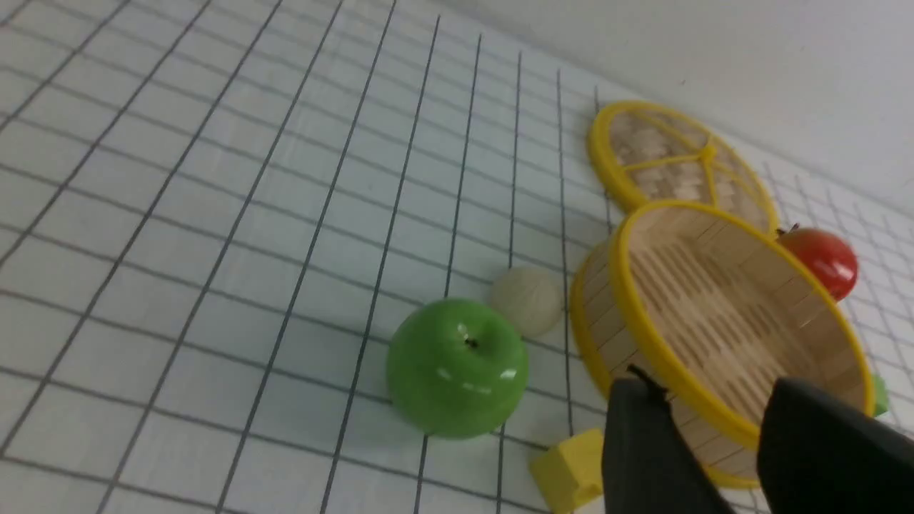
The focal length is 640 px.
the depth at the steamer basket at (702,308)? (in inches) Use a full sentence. From the lens, the steamer basket at (702,308) is about 20.0 inches away.
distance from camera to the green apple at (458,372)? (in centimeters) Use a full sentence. The camera is separated from the green apple at (458,372) by 33.2 centimeters.
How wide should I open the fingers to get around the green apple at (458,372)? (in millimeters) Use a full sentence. The physical width of the green apple at (458,372) comes out to 76 millimeters.
